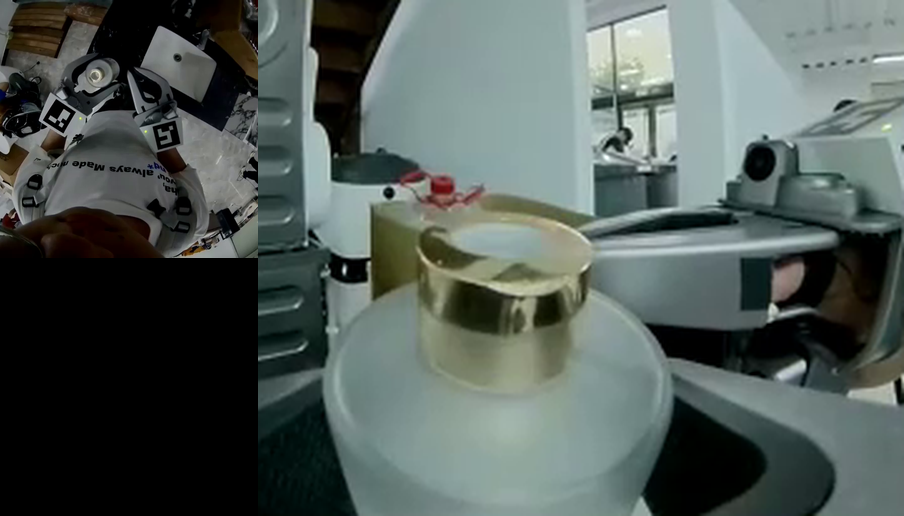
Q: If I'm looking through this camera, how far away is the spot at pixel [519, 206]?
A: ~1.27 m.
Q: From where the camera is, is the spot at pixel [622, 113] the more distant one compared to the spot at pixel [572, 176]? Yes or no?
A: Yes.
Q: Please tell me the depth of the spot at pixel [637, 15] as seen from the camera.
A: ~6.04 m.
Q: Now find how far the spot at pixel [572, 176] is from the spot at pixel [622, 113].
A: ~6.07 m.
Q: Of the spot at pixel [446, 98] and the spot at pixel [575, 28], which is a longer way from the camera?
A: The spot at pixel [446, 98].
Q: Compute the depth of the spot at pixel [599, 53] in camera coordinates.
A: ~6.66 m.
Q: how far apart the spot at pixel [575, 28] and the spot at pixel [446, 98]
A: ~0.69 m.
